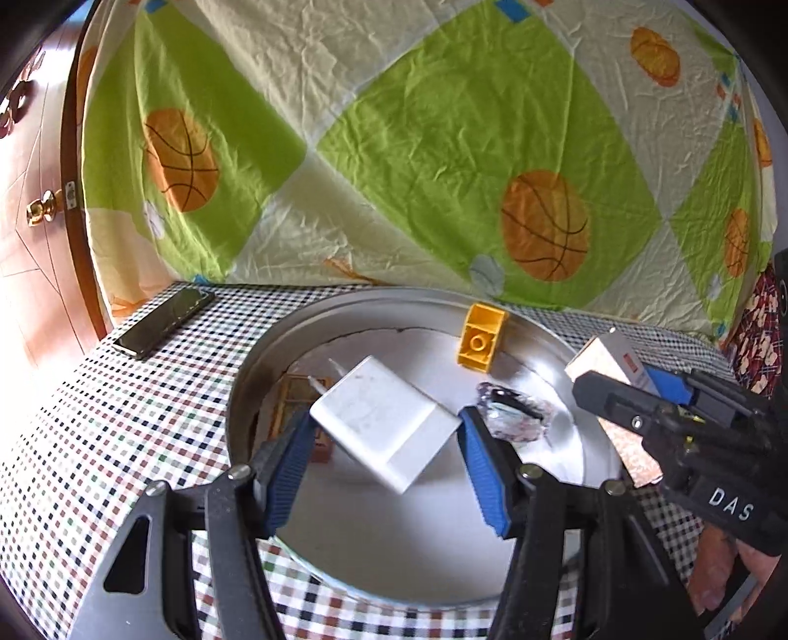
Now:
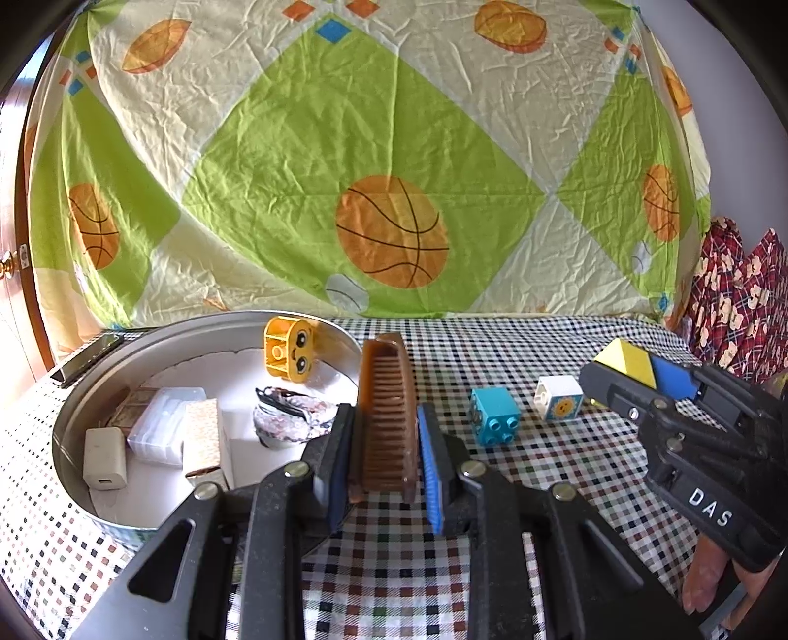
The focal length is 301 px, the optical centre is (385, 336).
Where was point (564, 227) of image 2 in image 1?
[669, 250]
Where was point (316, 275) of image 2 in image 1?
[464, 253]
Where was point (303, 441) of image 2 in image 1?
[533, 440]
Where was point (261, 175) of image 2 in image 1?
[432, 137]
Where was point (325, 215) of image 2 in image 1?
[493, 197]
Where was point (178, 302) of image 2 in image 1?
[290, 257]
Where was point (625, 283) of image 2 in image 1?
[698, 306]
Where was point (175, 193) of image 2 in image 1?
[309, 133]
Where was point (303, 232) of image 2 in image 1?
[467, 208]
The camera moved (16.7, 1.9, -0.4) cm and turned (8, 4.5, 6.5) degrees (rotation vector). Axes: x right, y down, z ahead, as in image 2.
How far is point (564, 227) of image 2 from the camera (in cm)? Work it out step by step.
Match in image 1: (669, 250)
Lens distortion: too large to triangulate
Estimated depth ≈ 39.5 cm
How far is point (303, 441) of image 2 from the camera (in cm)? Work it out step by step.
Match in image 1: (533, 440)
Lens distortion: too large to triangulate
Estimated depth ≈ 20.3 cm
